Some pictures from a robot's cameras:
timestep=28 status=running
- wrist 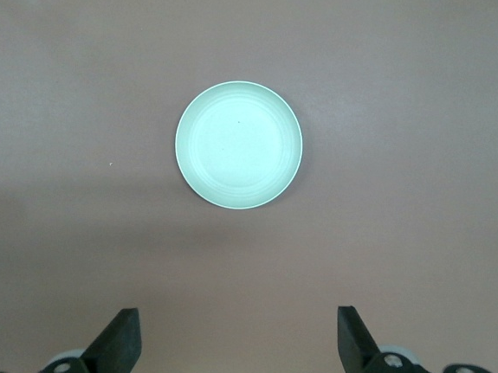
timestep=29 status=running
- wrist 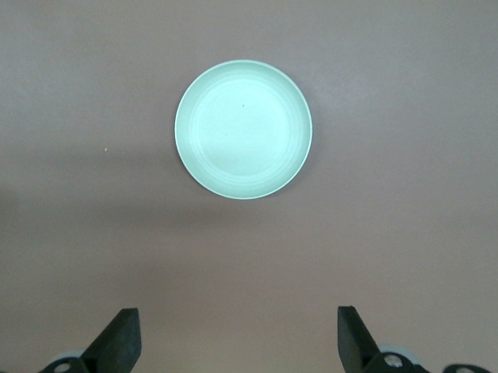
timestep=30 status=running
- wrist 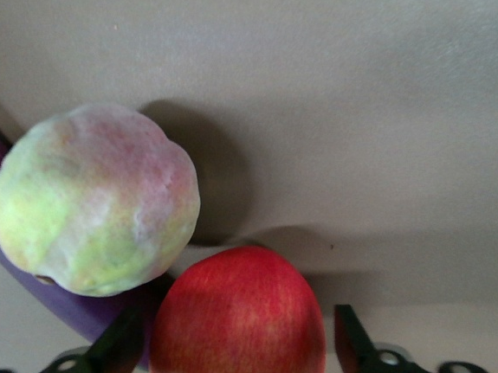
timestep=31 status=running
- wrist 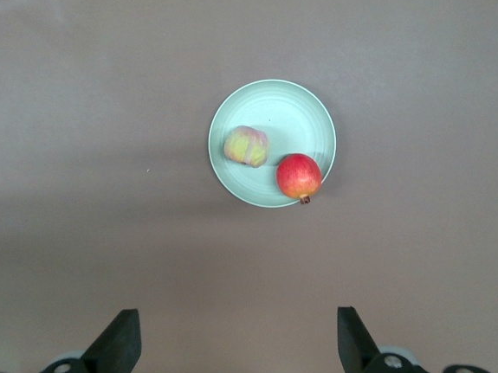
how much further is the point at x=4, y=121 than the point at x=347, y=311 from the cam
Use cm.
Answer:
about 53 cm
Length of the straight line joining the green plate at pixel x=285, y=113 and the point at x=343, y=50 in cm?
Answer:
about 14 cm
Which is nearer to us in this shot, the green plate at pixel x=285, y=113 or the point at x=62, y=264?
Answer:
the green plate at pixel x=285, y=113
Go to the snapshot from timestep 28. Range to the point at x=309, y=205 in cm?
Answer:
about 63 cm
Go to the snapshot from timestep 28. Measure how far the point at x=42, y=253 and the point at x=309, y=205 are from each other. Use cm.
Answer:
about 52 cm
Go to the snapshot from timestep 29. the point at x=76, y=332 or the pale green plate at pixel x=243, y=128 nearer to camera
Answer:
the pale green plate at pixel x=243, y=128
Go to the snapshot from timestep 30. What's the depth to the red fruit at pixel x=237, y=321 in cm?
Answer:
about 13 cm
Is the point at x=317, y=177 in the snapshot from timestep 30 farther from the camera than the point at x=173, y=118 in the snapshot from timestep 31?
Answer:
no
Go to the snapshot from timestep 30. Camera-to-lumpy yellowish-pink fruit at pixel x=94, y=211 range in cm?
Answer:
about 11 cm
